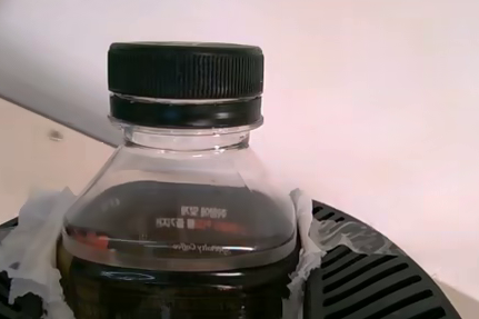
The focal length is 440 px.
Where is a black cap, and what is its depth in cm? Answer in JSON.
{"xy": [221, 75], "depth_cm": 9.1}
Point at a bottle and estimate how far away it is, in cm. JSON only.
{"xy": [179, 247], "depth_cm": 8.8}
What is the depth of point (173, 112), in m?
0.09
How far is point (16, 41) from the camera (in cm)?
47.6
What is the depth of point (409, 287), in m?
0.09
